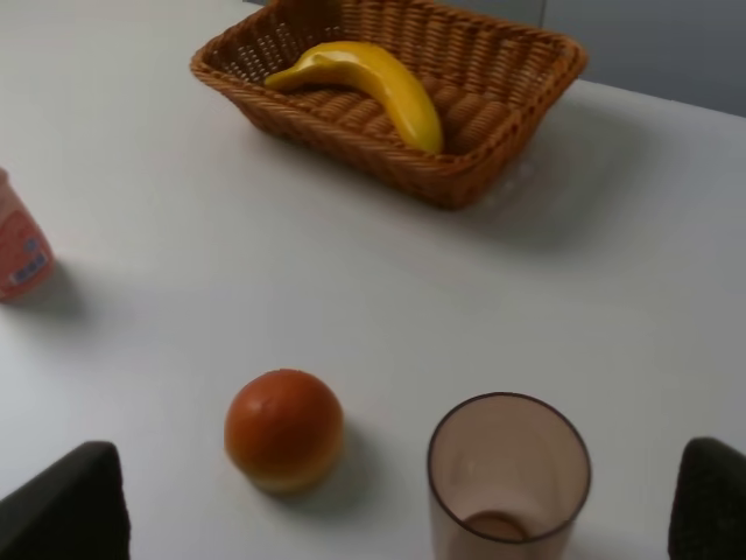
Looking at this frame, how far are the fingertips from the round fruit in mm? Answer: My estimate: 257 mm.
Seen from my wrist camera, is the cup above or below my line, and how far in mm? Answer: A correction of 153 mm down.
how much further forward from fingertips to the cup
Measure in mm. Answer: Approx. 193 mm.
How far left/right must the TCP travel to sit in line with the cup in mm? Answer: Roughly 66 mm right for the cup.
